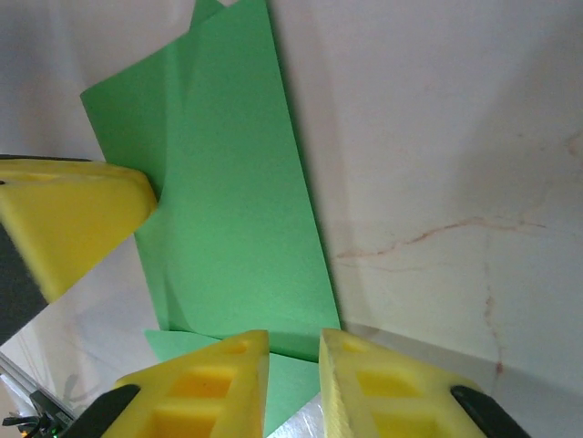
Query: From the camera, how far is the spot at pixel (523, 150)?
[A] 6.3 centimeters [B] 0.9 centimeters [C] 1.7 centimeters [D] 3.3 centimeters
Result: [A]
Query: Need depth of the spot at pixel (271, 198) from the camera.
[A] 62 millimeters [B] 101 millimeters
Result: [B]
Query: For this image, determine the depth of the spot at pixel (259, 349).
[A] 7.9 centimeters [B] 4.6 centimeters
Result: [A]
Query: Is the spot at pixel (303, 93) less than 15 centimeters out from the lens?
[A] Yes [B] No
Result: [A]
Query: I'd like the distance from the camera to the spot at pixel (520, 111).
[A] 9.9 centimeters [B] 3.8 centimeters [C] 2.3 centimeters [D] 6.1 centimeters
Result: [D]
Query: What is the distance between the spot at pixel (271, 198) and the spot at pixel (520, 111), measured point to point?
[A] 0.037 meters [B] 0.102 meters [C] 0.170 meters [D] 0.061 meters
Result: [D]
